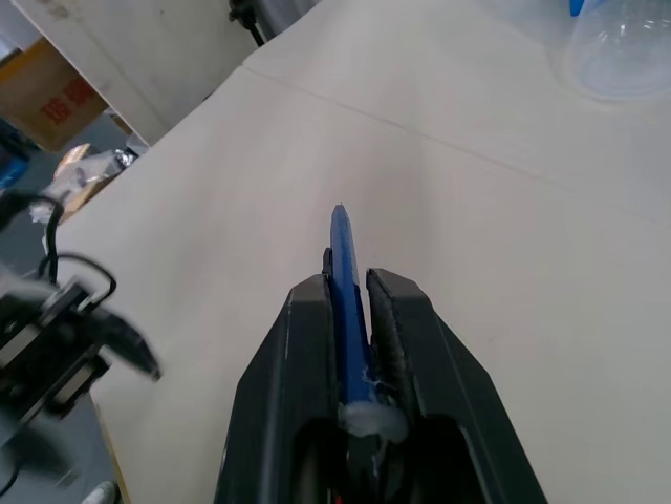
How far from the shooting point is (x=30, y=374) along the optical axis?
0.19m

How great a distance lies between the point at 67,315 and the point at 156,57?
82.7 cm

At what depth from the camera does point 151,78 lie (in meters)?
0.87

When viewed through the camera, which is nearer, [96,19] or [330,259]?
[330,259]

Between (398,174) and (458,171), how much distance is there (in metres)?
0.06

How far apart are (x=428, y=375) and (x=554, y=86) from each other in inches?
15.56

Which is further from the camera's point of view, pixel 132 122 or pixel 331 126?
pixel 132 122

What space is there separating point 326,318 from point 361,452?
0.070 feet

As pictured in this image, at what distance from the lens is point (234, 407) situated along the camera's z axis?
2.39 inches

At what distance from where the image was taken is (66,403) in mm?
199

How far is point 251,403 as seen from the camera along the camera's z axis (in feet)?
0.20

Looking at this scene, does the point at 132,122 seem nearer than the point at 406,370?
No

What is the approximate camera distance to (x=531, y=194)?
312mm

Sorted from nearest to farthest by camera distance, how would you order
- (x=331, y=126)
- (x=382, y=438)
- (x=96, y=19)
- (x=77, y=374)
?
(x=382, y=438) < (x=77, y=374) < (x=331, y=126) < (x=96, y=19)

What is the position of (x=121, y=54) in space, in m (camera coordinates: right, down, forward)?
(-0.419, -0.402, 0.820)

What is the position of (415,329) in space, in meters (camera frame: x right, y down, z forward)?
(0.014, 0.013, 0.069)

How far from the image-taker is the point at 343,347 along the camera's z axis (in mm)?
70

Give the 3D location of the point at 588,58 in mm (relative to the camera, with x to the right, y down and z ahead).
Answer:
(233, -176, 365)

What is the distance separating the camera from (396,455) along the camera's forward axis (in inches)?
2.39

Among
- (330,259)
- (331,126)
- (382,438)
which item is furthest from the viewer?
(331,126)

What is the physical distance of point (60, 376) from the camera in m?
0.20

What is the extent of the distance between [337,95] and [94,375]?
425 millimetres

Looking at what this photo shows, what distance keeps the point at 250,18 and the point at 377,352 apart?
0.97m
